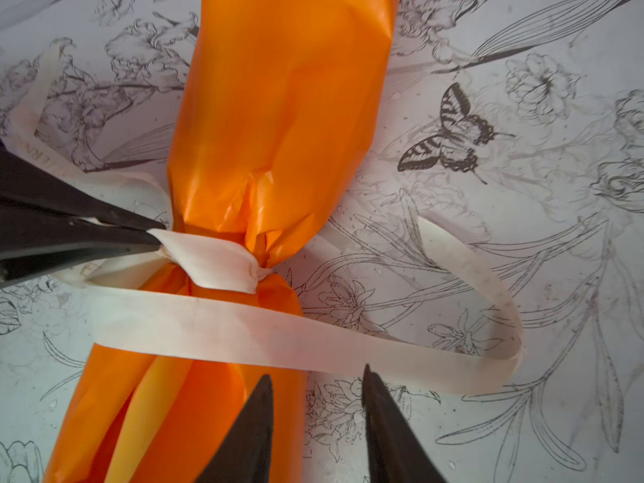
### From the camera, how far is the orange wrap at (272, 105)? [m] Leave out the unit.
0.147

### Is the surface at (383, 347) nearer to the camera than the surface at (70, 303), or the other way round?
surface at (383, 347)

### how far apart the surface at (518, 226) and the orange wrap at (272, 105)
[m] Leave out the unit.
0.187

